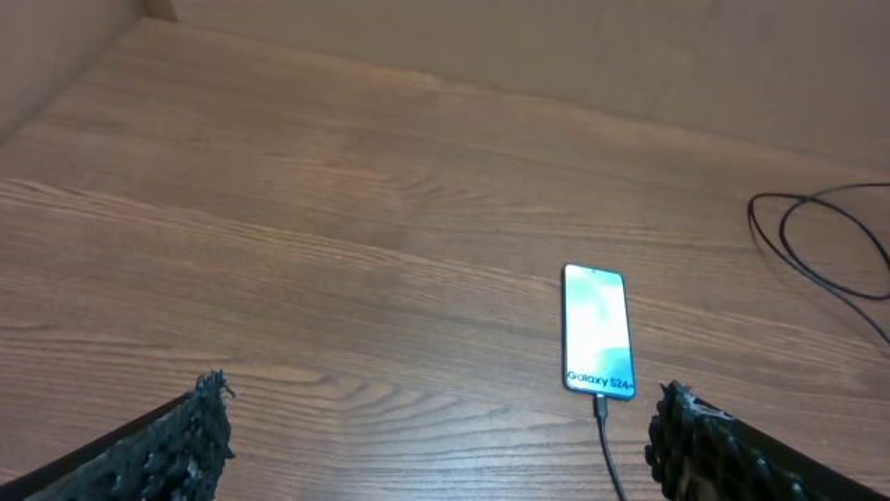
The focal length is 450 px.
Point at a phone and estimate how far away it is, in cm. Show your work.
Position in the image: (598, 362)
Edges: (563, 331), (629, 331)
Apparent size = 629 − 563 = 66 px
Physical size ≈ 7.6 cm
Distance = focal length × physical size / apparent size = 450 × 7.6 / 66 = 51.8 cm
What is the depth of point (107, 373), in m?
0.412
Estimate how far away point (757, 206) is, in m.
0.681
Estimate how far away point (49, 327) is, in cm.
42.9
